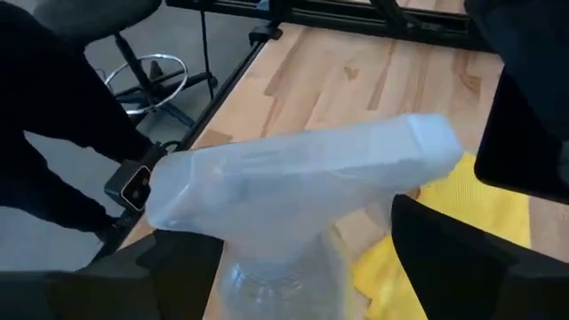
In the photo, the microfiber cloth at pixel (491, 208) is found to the right of the gripper.
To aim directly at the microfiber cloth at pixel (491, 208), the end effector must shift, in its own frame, down.
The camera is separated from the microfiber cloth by 32 centimetres.
